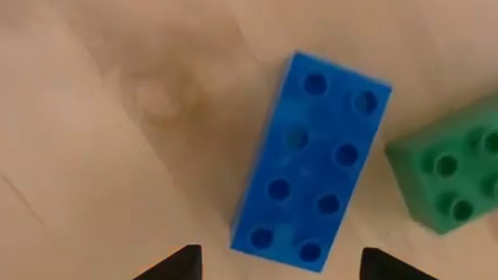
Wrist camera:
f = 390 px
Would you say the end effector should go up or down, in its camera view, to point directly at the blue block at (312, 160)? up
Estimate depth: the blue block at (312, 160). 121 millimetres
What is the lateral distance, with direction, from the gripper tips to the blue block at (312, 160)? right by 10 millimetres
